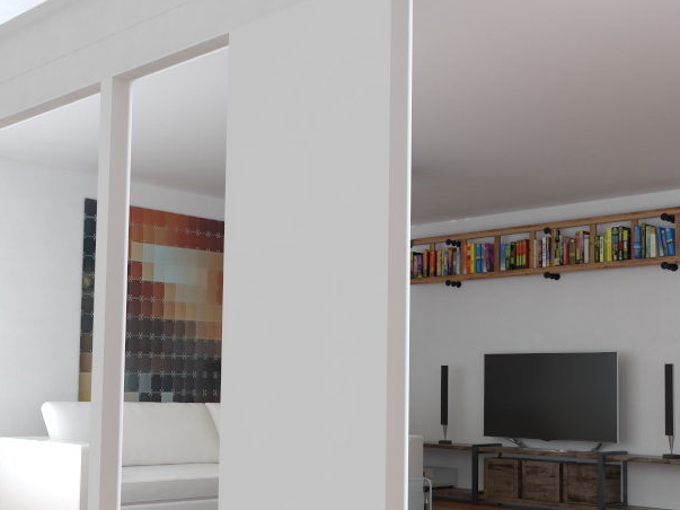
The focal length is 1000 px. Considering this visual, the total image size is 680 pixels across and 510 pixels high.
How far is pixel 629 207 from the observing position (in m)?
8.06

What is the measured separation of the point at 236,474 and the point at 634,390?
5107 millimetres

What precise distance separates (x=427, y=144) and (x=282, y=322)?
3296 millimetres

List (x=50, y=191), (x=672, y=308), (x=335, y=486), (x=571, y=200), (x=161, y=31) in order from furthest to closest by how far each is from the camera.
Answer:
(x=571, y=200)
(x=672, y=308)
(x=50, y=191)
(x=161, y=31)
(x=335, y=486)

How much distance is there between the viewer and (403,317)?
124 inches

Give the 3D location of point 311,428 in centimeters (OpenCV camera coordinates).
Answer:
(-9, 57, 326)

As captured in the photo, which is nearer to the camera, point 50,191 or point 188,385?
point 50,191

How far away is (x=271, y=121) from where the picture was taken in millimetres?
3561

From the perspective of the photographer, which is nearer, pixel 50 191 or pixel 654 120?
pixel 654 120

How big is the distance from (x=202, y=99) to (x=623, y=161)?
3.01m

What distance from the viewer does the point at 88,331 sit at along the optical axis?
727cm

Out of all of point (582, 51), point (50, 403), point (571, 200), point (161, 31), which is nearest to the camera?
point (161, 31)

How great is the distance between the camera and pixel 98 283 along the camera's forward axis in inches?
166

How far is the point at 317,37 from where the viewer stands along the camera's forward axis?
3.44 m

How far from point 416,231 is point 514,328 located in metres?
1.44

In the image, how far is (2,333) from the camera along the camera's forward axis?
6779 millimetres

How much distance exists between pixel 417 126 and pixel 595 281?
284 centimetres

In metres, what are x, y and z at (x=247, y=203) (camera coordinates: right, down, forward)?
(-0.33, -0.18, 3.60)

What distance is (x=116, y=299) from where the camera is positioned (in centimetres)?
421

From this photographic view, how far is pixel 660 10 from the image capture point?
4248 mm

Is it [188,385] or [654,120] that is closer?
[654,120]

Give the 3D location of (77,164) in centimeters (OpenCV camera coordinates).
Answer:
(-187, -65, 708)

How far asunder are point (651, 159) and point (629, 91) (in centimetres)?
161
